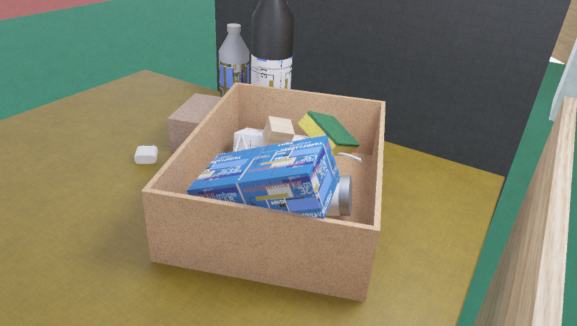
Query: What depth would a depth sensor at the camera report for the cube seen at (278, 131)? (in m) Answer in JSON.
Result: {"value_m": 0.781}
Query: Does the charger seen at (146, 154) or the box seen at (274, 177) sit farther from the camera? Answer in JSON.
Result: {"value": "charger"}
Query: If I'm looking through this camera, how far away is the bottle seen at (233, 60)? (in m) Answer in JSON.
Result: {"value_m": 1.006}
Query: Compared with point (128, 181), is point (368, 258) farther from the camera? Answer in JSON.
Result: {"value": false}
